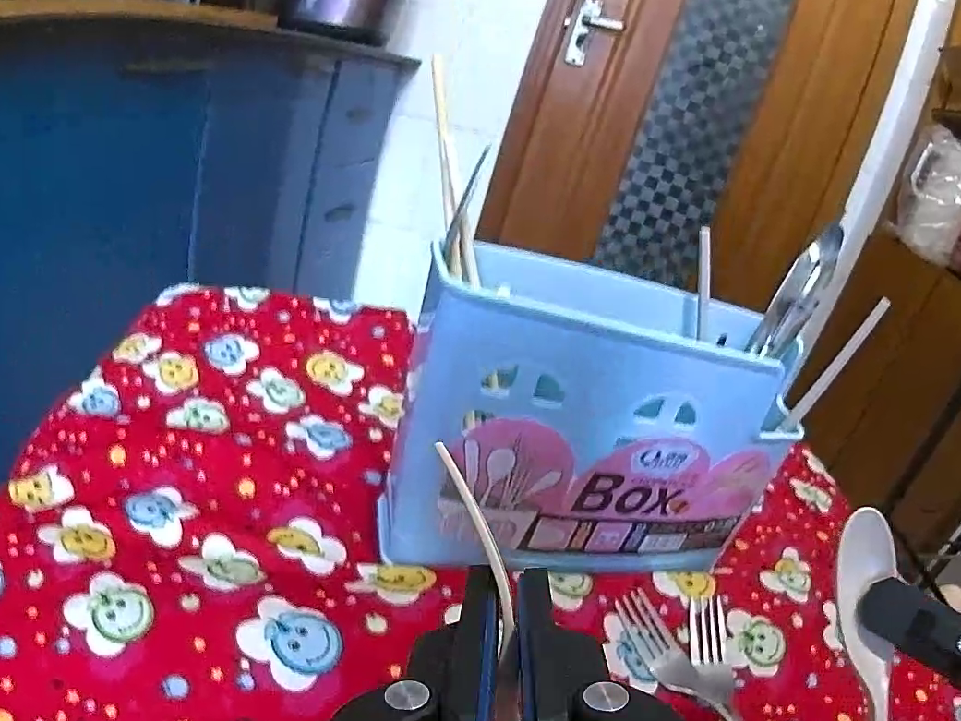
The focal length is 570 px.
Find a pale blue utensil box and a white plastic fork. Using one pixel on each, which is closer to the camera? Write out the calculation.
Pale blue utensil box: at (624, 441), depth ≈ 22.1 cm
White plastic fork: at (640, 617), depth ≈ 25.8 cm
Depths: 22.1 < 25.8
Closer: pale blue utensil box
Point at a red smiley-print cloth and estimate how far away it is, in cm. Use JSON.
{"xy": [173, 570], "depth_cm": 20.3}
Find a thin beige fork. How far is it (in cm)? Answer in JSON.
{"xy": [706, 620], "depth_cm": 26.7}
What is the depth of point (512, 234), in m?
1.373
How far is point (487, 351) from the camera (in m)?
0.196
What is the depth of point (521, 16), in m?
1.092
